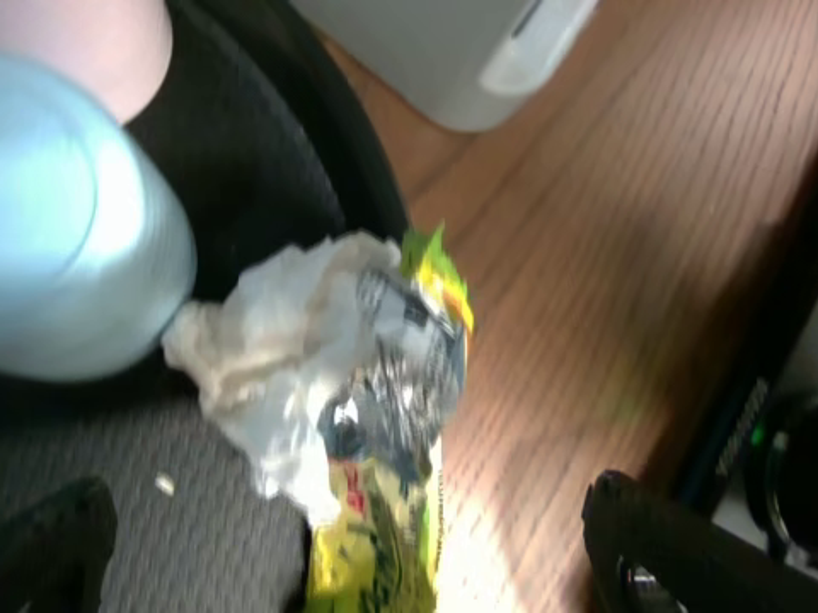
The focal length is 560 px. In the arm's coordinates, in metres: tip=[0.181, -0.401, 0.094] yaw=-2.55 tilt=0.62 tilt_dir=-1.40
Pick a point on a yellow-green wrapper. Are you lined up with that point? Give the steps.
Yellow-green wrapper: at (382, 509)
Where the gripper would land if it went straight down: (286, 451)
Error right in the picture ≈ 0.030 m
Error up in the picture ≈ -0.019 m
Picture right, in the arm's axes = (cos(yaw), sin(yaw)) = (cos(-2.55), sin(-2.55)) = (-0.830, -0.558)
Picture up, in the arm's axes = (-sin(yaw), cos(yaw)) = (0.558, -0.830)
Move = error right × picture right + error up × picture up = 0.030 × (-0.830, -0.558) + (-0.019) × (0.558, -0.830) = (-0.036, -0.001) m
Goal = tip + move = (0.181, -0.401) + (-0.036, -0.001) = (0.145, -0.402) m
Distance to move = √((-0.036)² + (-0.001)²) = 0.036 m
Lined up (within 0.02 m)? 0.036 ≥ 0.02, so no
